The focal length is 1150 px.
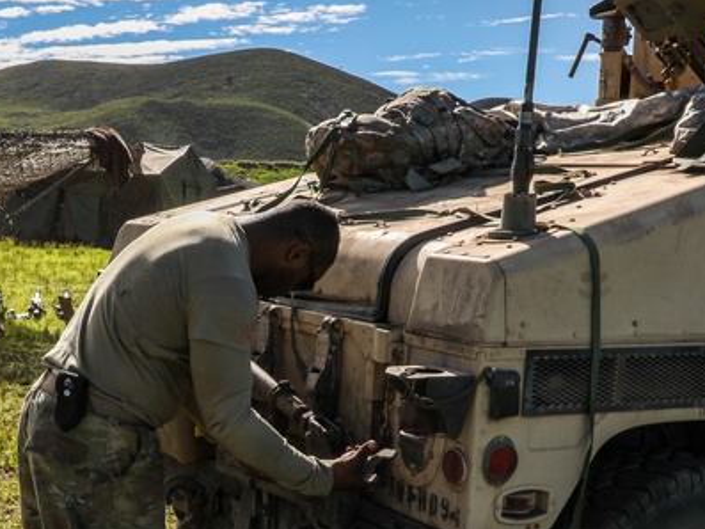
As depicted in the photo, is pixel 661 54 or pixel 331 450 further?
pixel 661 54

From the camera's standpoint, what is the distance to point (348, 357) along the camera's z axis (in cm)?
366

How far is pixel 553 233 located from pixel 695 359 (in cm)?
59

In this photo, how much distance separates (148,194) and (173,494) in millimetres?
17812

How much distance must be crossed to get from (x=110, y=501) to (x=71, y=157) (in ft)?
37.6

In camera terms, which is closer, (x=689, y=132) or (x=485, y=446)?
(x=485, y=446)

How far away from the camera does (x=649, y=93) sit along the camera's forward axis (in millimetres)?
6352

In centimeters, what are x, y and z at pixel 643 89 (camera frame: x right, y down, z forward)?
(149, -90, 639)

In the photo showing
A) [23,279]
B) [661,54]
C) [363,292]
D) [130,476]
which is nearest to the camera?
[130,476]

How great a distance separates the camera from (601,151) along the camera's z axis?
4.73 metres

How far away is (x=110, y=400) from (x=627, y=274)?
1493mm

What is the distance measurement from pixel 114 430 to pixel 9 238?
21.9 m

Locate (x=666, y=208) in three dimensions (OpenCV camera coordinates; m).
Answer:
(0.88, -0.15, 3.49)

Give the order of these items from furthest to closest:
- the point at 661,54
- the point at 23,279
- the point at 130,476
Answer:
the point at 23,279 > the point at 661,54 > the point at 130,476

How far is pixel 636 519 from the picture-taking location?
3.49 m

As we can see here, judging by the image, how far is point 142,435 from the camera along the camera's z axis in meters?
3.13

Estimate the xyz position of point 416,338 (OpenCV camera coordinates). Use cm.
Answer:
(18, 22, 341)

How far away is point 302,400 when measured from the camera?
378cm

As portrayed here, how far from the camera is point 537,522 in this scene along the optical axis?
3.28 m

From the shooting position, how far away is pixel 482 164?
191 inches

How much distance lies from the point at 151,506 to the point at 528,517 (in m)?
1.05

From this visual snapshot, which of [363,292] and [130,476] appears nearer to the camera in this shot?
[130,476]

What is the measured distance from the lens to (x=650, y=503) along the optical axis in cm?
353
